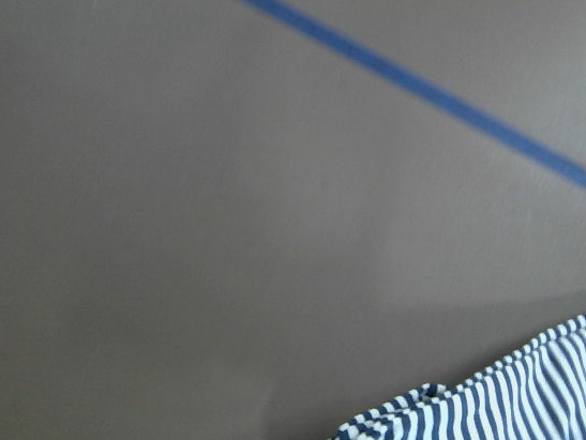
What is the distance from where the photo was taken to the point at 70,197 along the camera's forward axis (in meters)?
0.23

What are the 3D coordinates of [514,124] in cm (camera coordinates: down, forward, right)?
(-4.9, 25.2, 11.4)

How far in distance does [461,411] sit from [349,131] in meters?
0.14

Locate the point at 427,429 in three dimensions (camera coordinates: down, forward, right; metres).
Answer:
(0.088, 0.209, 0.057)

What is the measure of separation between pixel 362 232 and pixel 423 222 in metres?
0.03

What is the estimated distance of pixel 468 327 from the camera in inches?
8.88

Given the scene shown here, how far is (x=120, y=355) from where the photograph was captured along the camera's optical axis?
215 millimetres

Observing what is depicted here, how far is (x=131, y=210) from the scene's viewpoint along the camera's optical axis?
231mm

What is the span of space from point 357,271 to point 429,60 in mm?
119

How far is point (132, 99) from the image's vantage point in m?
0.24

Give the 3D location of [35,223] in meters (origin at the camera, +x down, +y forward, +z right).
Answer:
(0.001, 0.227, -0.115)

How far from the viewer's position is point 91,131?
0.24 meters

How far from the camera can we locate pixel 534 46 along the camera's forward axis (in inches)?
10.41

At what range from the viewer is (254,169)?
239 mm

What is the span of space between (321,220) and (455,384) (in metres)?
0.10

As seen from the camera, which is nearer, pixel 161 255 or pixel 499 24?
pixel 161 255

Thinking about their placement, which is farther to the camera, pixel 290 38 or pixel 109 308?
pixel 290 38

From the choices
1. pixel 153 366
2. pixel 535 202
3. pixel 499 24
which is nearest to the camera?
pixel 153 366

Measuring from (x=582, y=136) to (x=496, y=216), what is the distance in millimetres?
67

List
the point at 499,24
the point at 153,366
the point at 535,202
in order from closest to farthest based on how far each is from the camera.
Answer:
the point at 153,366
the point at 535,202
the point at 499,24

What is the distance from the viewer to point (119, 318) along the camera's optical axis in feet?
0.72

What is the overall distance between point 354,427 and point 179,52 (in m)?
0.20
